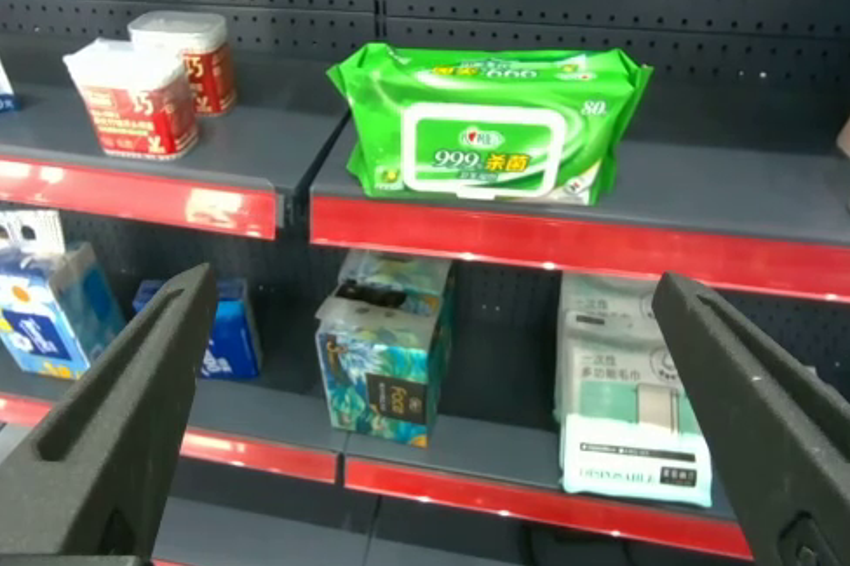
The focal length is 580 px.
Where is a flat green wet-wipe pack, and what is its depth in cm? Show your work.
Location: (488, 121)
Edges: (354, 120), (626, 127)
Span in pixels = √((626 − 354)² + (127 − 120)²) = 272 px
True span ≈ 19.6 cm
Distance = focal length × true span ÷ span in pixels = 580 × 19.6 ÷ 272 = 41.8 cm
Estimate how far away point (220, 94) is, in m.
0.555
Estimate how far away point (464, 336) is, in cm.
89.0
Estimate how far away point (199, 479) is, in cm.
105.7
